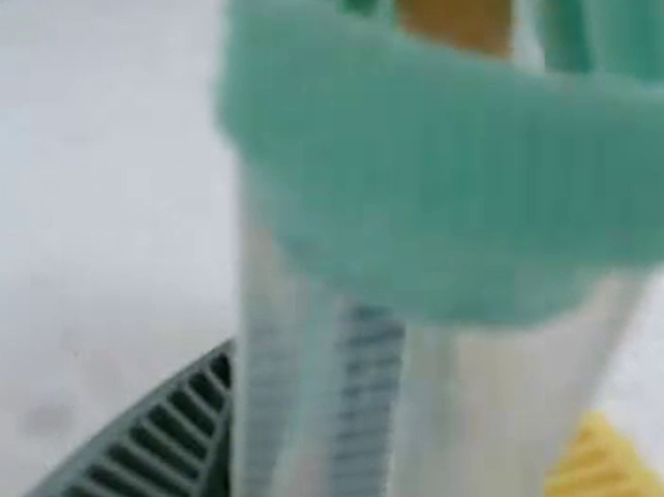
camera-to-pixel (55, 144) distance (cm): 37
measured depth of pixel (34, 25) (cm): 43
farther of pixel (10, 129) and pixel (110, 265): pixel (10, 129)
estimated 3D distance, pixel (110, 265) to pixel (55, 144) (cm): 8
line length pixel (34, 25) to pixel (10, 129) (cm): 8
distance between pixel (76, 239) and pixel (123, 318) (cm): 5
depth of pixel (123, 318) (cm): 30
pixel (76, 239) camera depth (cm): 33
